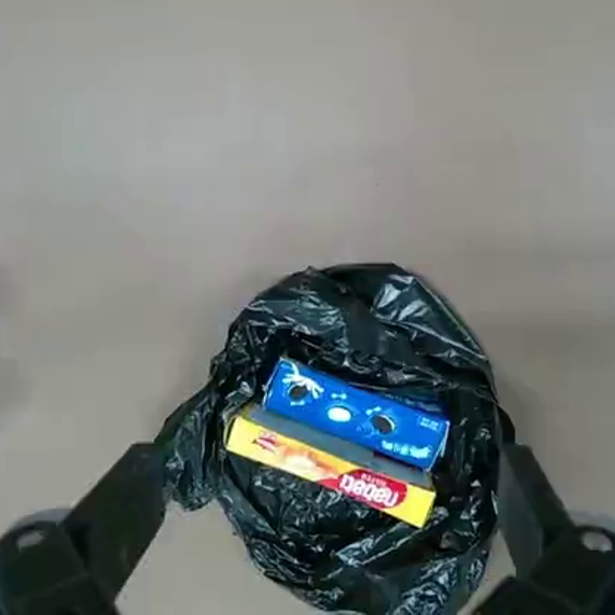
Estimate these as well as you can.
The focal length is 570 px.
- How far should the end effector advance along its axis to be level with the black bag @ (367, 323)?
- 0.340 m in the pointing direction.
- sideways move needed to align with the black bag @ (367, 323)?
- 0.005 m to the right, approximately.
